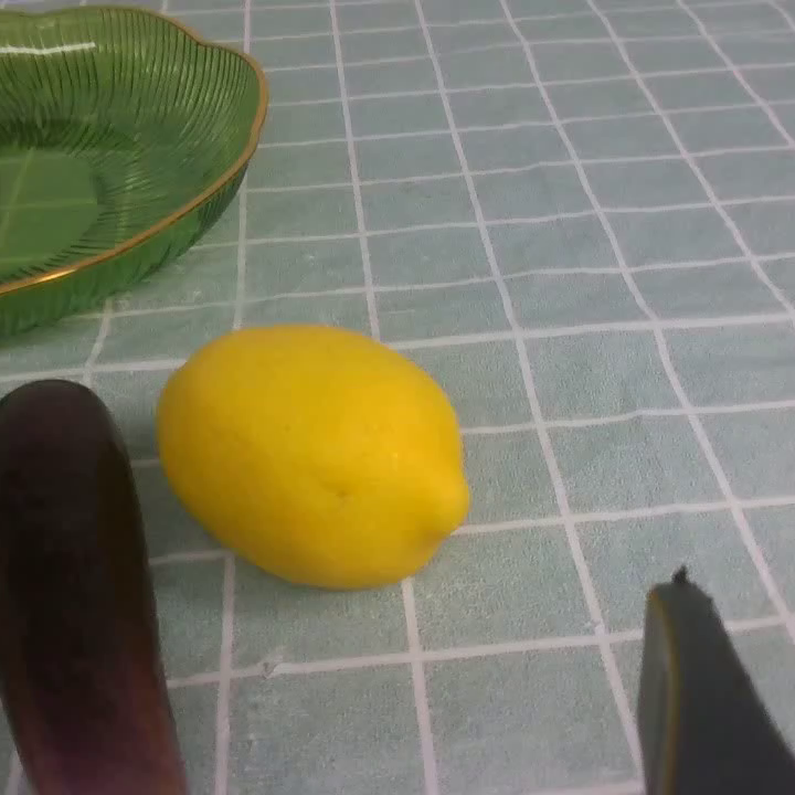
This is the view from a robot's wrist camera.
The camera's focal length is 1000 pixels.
Before the grasp: does the lemon fit within a 6 cm grip aperture? (Y/N)
N.
Work out how far the eggplant is from the camera's viewpoint.
Somewhere near 21.8 cm.
please estimate depth for the lemon
Its depth is about 23.5 cm.
